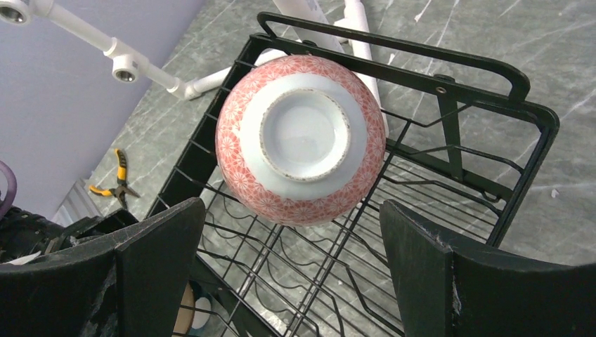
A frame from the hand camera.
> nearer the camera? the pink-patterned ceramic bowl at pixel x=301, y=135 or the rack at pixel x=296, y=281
the pink-patterned ceramic bowl
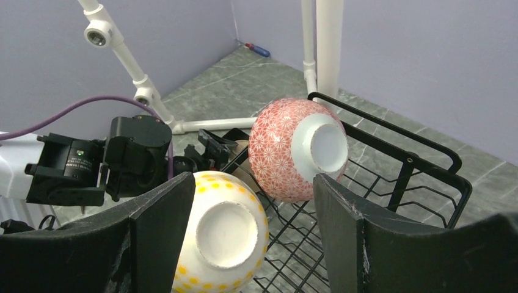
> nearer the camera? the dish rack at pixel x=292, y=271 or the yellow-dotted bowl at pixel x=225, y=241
the yellow-dotted bowl
